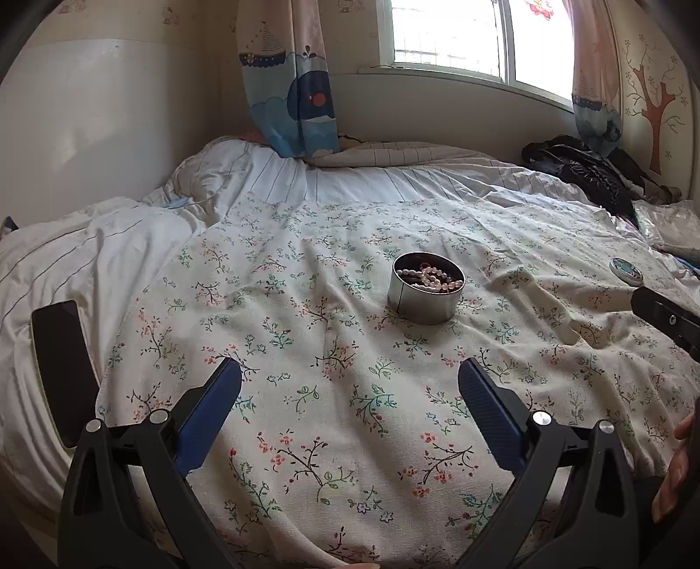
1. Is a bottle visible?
No.
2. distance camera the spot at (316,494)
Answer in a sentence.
Relative to the camera, the spot at (316,494) sits at a depth of 15.0cm.
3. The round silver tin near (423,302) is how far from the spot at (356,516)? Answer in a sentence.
The direct distance between the spot at (356,516) and the round silver tin near (423,302) works out to 24.5cm.
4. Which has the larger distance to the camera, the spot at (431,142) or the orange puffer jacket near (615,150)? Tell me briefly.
This photo doesn't show any orange puffer jacket.
